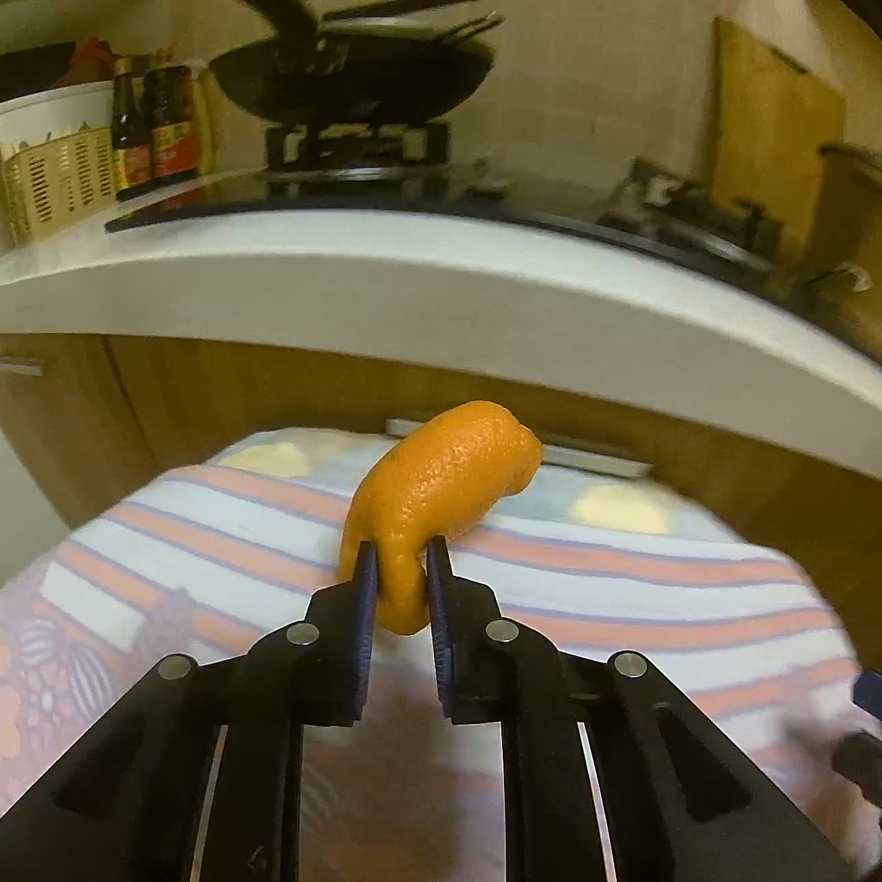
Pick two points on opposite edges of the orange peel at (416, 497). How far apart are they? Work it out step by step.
Real span ≈ 3.5 cm
Endpoints: (373, 466), (465, 533)
Span in the image = sqrt((465 - 373)^2 + (533 - 466)^2) = 114 px
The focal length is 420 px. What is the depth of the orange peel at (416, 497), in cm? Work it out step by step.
Depth = focal length * real span / span in the image = 420 * 3.5 / 114 = 12.9 cm
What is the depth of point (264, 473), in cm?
20.8
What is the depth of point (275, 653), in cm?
7.2
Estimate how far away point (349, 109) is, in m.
0.30
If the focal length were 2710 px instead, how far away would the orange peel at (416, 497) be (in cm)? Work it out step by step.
Depth = focal length * real span / span in the image = 2710 * 3.5 / 114 = 83.2 cm
